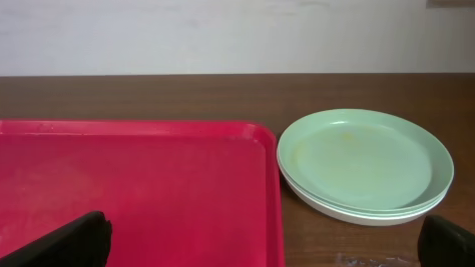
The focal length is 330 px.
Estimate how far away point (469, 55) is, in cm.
63.1
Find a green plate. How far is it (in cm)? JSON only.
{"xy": [362, 158], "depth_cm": 39.1}
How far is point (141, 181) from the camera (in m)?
0.357
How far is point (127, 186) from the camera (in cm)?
35.0
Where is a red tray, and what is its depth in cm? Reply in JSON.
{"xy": [177, 177], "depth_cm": 36.4}
